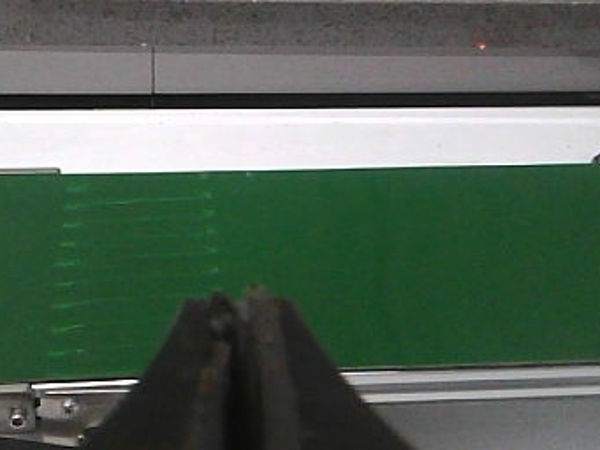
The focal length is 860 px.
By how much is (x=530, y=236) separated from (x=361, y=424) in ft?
1.358

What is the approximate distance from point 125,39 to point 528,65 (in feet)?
1.038

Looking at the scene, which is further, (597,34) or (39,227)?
(597,34)

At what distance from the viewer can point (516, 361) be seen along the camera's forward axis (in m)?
0.409

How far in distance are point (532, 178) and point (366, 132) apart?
17.7cm

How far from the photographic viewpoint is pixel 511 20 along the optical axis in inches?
25.94

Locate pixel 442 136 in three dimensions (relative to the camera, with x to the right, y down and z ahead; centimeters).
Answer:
(10.9, -6.9, 67.5)

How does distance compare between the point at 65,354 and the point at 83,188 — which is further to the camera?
the point at 83,188

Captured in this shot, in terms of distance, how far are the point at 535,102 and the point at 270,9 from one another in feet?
0.795

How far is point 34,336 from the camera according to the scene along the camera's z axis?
390mm

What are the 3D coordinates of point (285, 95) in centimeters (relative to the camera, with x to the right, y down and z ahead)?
(-1.1, -10.4, 69.0)

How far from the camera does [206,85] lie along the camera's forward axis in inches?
26.45

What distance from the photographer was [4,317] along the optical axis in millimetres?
397

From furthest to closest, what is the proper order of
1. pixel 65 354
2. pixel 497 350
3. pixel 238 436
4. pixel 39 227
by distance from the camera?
pixel 39 227 → pixel 497 350 → pixel 65 354 → pixel 238 436

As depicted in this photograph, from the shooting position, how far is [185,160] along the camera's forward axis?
62.1 cm

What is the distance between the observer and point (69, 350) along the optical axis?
0.386 meters

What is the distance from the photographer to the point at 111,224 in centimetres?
45.5

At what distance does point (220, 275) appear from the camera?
43.3cm

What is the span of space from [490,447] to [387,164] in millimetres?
241

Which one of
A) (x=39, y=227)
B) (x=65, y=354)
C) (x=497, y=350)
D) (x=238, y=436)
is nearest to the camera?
(x=238, y=436)

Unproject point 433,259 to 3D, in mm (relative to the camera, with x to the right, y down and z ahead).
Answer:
(69, 17, 457)

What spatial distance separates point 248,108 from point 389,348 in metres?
0.330

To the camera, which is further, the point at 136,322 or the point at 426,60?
the point at 426,60
